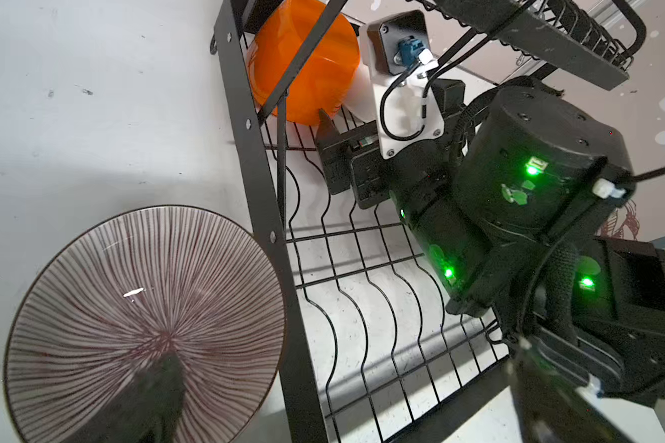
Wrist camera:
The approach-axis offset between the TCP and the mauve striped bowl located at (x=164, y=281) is 9cm.
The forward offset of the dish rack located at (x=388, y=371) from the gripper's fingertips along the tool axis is 14cm.
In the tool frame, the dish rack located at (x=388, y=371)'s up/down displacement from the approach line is 20cm down.
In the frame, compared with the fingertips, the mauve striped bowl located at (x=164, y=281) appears higher.
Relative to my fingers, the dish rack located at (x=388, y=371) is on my right.
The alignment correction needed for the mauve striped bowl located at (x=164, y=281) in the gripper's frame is 11cm left and 6cm down.
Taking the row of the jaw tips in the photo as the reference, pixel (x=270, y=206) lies above it.
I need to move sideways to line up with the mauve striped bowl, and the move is 11cm left.
